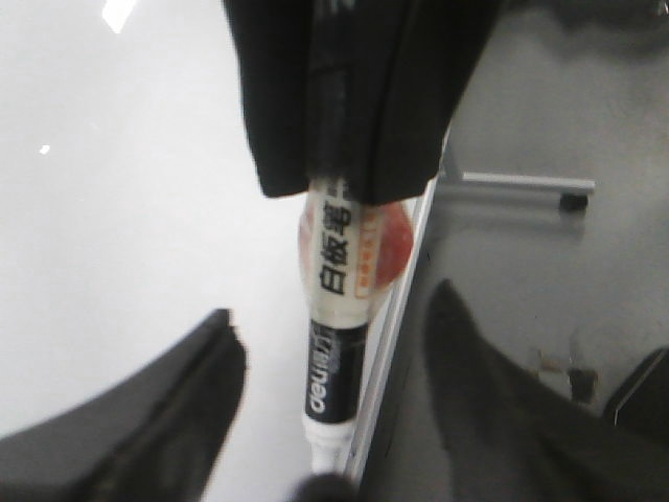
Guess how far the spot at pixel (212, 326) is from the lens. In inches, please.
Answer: Approx. 4.2 in
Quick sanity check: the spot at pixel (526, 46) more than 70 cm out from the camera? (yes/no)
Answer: Yes
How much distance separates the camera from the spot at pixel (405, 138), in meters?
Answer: Approx. 0.094 m
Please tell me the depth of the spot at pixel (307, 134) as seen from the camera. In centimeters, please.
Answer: Approx. 9.7 cm
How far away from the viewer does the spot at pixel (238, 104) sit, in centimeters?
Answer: Approx. 39.4 cm
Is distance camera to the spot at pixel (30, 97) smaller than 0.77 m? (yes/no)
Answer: Yes
